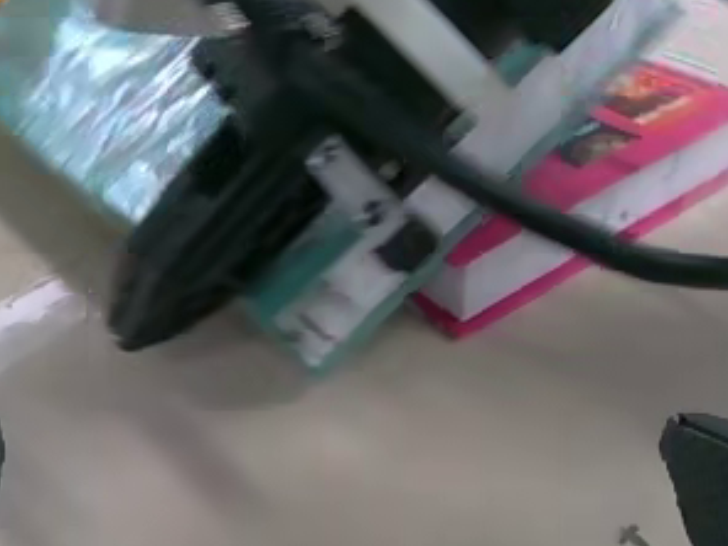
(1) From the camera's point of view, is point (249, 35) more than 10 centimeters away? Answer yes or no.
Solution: yes
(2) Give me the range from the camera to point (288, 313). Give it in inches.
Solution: 9.9
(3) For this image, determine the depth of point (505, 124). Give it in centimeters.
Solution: 25.9
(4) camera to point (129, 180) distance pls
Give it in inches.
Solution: 11.6
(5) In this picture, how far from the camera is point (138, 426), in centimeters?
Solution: 25.1
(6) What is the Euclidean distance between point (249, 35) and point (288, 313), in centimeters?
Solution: 8.4
